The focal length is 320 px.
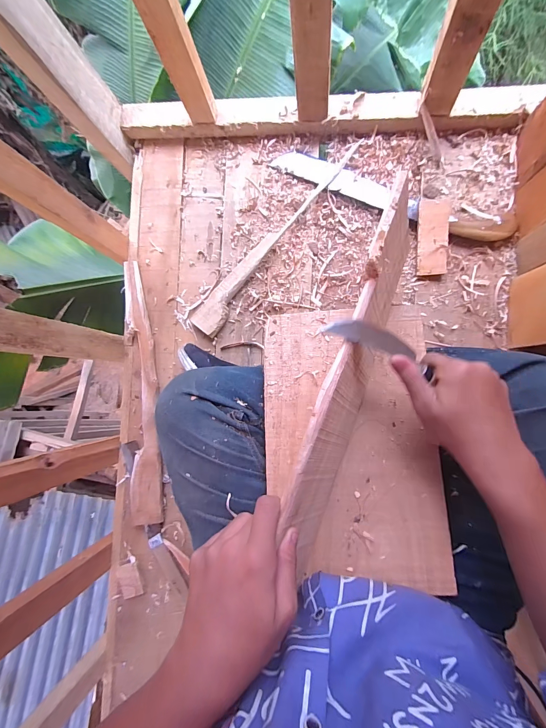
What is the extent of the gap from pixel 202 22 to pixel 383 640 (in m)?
1.544

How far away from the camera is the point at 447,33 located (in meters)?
0.421

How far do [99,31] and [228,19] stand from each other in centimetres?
44.3

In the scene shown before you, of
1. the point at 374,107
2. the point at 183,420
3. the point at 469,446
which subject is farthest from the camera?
the point at 374,107

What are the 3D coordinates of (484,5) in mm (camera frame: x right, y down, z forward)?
(257, -435, 390)

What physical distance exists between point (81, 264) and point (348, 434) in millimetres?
1100

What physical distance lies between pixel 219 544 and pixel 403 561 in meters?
0.222

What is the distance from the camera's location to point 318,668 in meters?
0.238

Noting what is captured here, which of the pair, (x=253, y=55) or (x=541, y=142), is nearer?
(x=541, y=142)

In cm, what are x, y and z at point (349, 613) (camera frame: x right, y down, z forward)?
(7.0, 22.9, 29.4)

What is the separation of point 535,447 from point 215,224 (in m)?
0.602

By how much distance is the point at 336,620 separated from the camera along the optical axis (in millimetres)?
287

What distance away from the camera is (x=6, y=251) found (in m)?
0.768

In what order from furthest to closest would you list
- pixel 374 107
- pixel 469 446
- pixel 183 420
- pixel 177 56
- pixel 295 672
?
1. pixel 374 107
2. pixel 177 56
3. pixel 183 420
4. pixel 469 446
5. pixel 295 672

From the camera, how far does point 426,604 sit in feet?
1.064

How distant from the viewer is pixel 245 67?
3.554 feet

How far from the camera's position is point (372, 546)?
0.356 metres

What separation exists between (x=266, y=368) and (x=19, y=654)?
1.814 m

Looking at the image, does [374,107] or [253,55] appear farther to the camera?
[253,55]

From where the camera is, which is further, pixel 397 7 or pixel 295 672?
pixel 397 7

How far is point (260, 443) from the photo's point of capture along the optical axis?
1.336 ft

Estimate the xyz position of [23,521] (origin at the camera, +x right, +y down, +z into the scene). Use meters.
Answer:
(-1.168, 0.736, 1.502)

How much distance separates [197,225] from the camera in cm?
63.2
